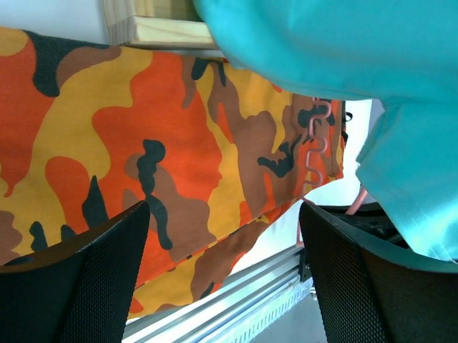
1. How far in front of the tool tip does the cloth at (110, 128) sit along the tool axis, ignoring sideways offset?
The cloth at (110, 128): 0.088 meters.
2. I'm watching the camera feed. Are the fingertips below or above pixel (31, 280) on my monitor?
The fingertips appear above pixel (31, 280) in the 2D image.
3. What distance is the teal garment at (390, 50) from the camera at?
About 0.183 meters from the camera.
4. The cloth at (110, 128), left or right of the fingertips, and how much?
Close to 0.090 meters left.
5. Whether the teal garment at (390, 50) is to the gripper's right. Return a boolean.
True
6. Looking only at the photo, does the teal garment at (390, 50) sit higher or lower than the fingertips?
In the photo, the teal garment at (390, 50) appears higher than the fingertips.
